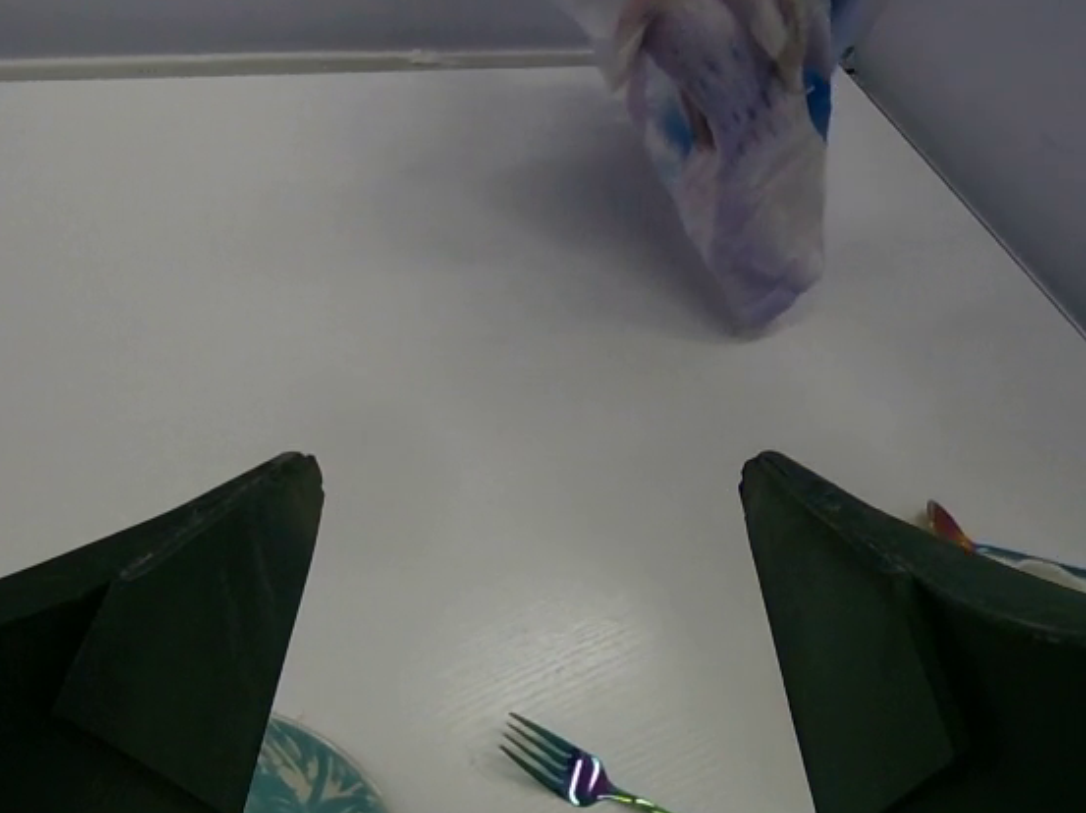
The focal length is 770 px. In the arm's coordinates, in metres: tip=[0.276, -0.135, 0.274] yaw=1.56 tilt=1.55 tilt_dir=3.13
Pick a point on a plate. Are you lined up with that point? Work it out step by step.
Plate: pixel (309, 794)
Going straight down, the gripper lands at: (384, 754)
Error right in the image ≈ -0.030 m
Error up in the image ≈ -0.019 m
Image right, in the arm's axes = (cos(yaw), sin(yaw)) = (cos(1.56), sin(1.56)) = (0.011, 1.000)
Image up, in the arm's axes = (-sin(yaw), cos(yaw)) = (-1.000, 0.011)
Move = error right × image right + error up × image up = -0.030 × (0.011, 1.000) + (-0.019) × (-1.000, 0.011) = (0.019, -0.030) m
New position = tip + move = (0.276, -0.135) + (0.019, -0.030) = (0.295, -0.165) m
Length of the move = √(0.019² + (-0.030)²) = 0.036 m
Lined up (within 0.02 m)? 0.036 ≥ 0.02, so no
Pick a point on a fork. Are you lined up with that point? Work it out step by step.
Fork: pixel (576, 774)
Going straight down, the gripper lands at: (384, 754)
Error right in the image ≈ 0.091 m
Error up in the image ≈ -0.004 m
Image right, in the arm's axes = (cos(yaw), sin(yaw)) = (cos(1.56), sin(1.56)) = (0.011, 1.000)
Image up, in the arm's axes = (-sin(yaw), cos(yaw)) = (-1.000, 0.011)
Move = error right × image right + error up × image up = 0.091 × (0.011, 1.000) + (-0.004) × (-1.000, 0.011) = (0.005, 0.091) m
New position = tip + move = (0.276, -0.135) + (0.005, 0.091) = (0.281, -0.044) m
Length of the move = √(0.005² + 0.091²) = 0.091 m
Lined up (within 0.02 m)? 0.091 ≥ 0.02, so no
